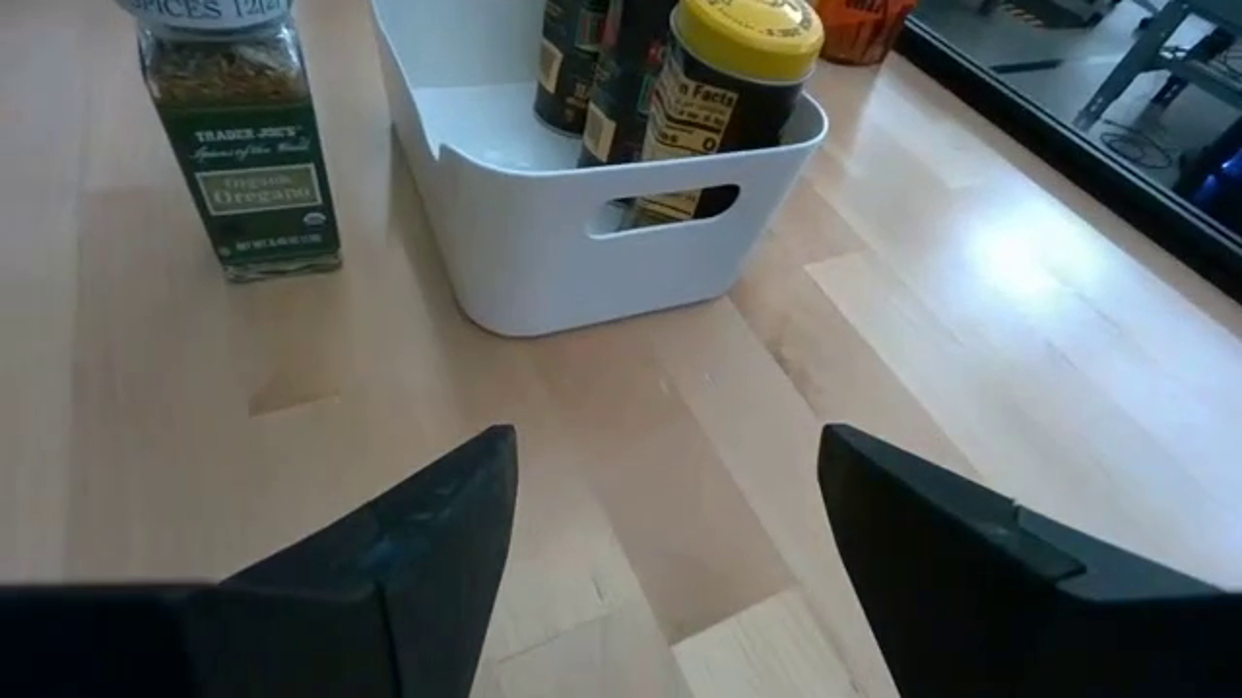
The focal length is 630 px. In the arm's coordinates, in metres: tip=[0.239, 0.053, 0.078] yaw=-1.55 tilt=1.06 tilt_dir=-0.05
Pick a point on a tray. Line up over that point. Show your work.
Tray: pixel (585, 233)
Spot straight below the gripper: (622, 621)
Offset right in the picture ~ -0.019 m
Offset up in the picture ~ 0.098 m
Picture right, in the arm's axes = (cos(yaw), sin(yaw)) = (cos(-1.55), sin(-1.55)) = (0.021, -1.000)
Picture up, in the arm's axes = (-sin(yaw), cos(yaw)) = (1.000, 0.021)
Move = offset right * picture right + offset up * picture up = -0.019 * (0.021, -1.000) + 0.098 * (1.000, 0.021) = (0.098, 0.021) m
New position = tip + move = (0.239, 0.053) + (0.098, 0.021) = (0.337, 0.074) m
Distance to move = sqrt(0.098**2 + 0.021**2) = 0.100 m
Lined up before moving (within 0.02 m)? 0.100 >= 0.02, so no
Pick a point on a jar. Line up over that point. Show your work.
Jar: pixel (235, 144)
Spot straight below the gripper: (622, 621)
Offset right in the picture ~ -0.128 m
Offset up in the picture ~ 0.116 m
Picture right, in the arm's axes = (cos(yaw), sin(yaw)) = (cos(-1.55), sin(-1.55)) = (0.021, -1.000)
Picture up, in the arm's axes = (-sin(yaw), cos(yaw)) = (1.000, 0.021)
Move = offset right * picture right + offset up * picture up = -0.128 * (0.021, -1.000) + 0.116 * (1.000, 0.021) = (0.113, 0.130) m
New position = tip + move = (0.239, 0.053) + (0.113, 0.130) = (0.352, 0.183) m
Distance to move = sqrt(0.113**2 + 0.130**2) = 0.172 m
Lined up before moving (within 0.02 m)? 0.172 >= 0.02, so no
